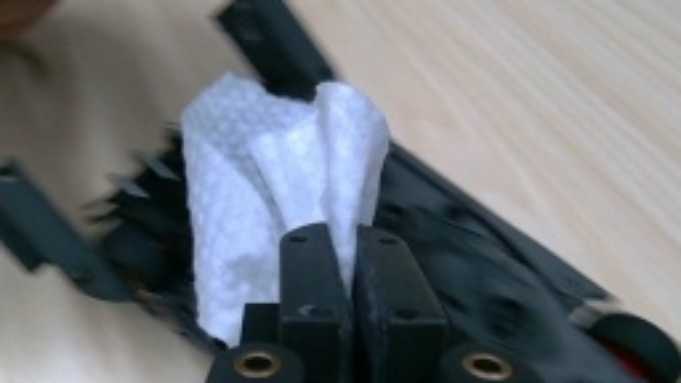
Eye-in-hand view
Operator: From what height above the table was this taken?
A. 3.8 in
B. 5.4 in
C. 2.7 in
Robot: B
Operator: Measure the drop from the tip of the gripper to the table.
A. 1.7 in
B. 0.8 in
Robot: A
